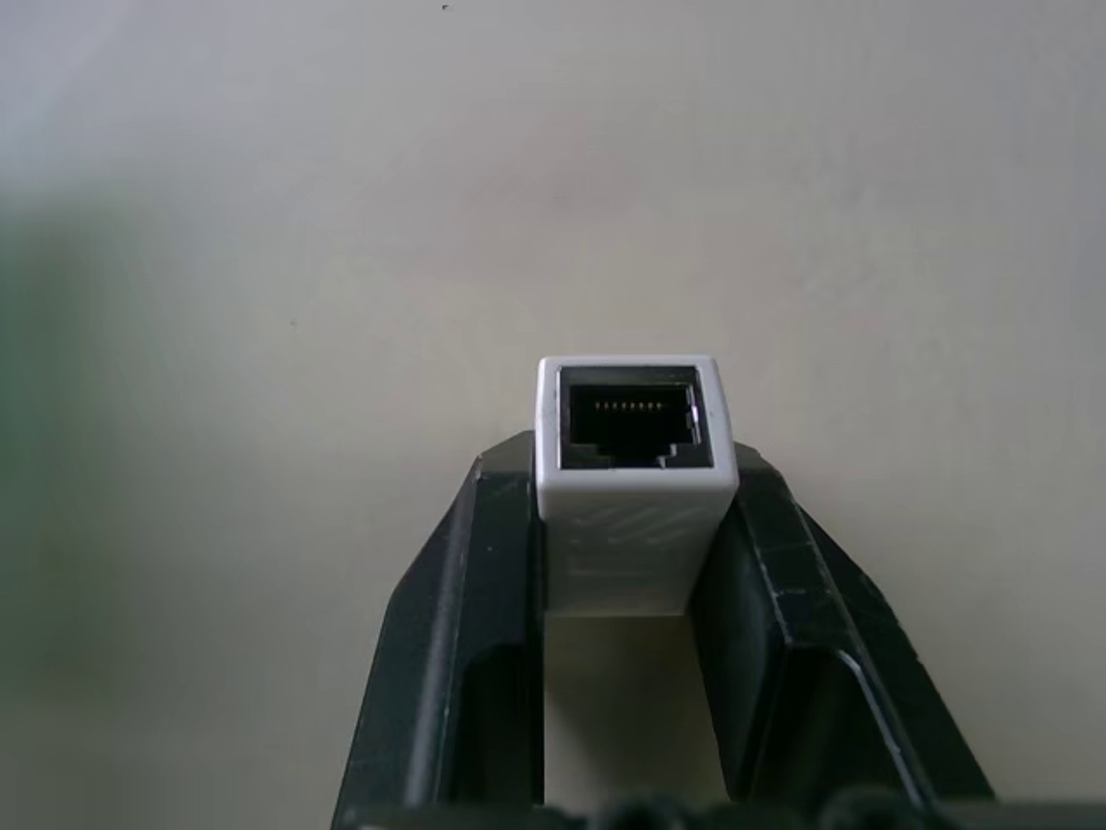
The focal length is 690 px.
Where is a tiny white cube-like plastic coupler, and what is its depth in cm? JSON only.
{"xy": [635, 466], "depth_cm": 7.1}
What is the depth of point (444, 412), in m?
0.114
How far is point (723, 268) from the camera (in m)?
0.127
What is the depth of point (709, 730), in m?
0.086
